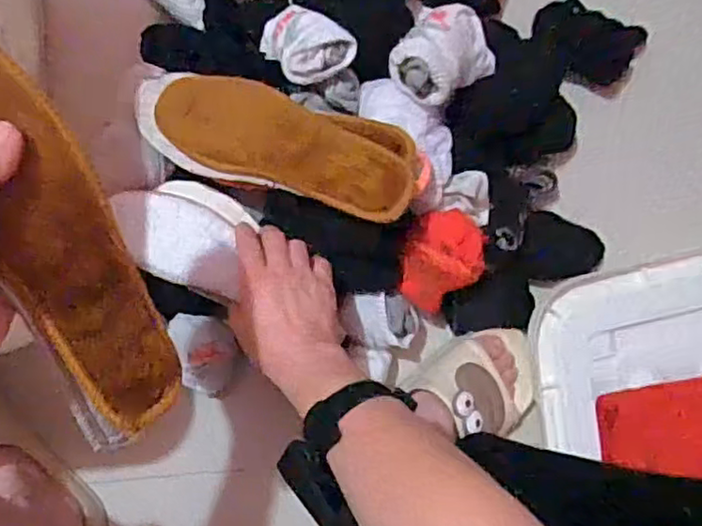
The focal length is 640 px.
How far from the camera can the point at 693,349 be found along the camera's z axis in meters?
0.709

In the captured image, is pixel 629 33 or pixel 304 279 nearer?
pixel 304 279

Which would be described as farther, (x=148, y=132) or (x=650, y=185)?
(x=650, y=185)

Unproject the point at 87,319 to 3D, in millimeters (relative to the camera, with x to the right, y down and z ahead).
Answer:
(-137, 29, 314)

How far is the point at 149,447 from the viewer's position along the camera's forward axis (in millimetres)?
628

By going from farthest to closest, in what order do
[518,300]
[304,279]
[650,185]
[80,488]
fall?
[650,185]
[518,300]
[80,488]
[304,279]

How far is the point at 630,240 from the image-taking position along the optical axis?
115.2cm

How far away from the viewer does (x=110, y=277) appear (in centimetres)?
32.3

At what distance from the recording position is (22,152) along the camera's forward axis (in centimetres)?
29.2

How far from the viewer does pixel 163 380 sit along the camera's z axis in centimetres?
34.9

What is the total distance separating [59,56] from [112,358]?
42.2 centimetres

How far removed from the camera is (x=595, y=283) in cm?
68.6

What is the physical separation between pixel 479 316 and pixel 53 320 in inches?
17.74

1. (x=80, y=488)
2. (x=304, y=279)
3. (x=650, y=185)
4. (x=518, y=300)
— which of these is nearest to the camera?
(x=304, y=279)

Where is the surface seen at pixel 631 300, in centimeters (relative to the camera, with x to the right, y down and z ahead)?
(27.0, 4.1, 68.8)

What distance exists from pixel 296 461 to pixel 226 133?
275mm

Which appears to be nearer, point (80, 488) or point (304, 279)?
point (304, 279)

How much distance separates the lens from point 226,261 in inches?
22.63

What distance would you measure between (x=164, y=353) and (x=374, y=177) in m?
0.242

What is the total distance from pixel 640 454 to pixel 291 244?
396 mm

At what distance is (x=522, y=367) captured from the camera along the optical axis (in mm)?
674

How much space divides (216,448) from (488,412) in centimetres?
27.3

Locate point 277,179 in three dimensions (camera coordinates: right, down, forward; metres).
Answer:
(-0.063, -0.068, 0.536)
